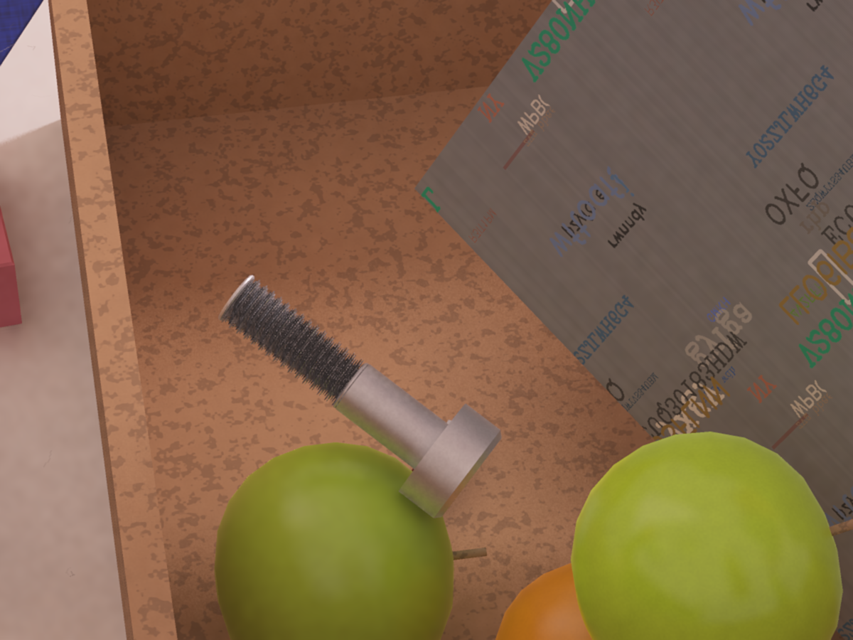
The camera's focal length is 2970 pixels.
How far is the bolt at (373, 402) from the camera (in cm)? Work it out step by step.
Physical span ≈ 8.2 cm
Opposite edges: (232, 295), (471, 477)
Span in pixels = √((471 - 232)² + (477 - 295)²) = 300 px
Distance = focal length · physical span / span in pixels = 2970 · 8.2 / 300 = 81.2 cm
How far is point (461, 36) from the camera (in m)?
1.033
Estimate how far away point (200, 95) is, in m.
1.031
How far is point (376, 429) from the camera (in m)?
0.811
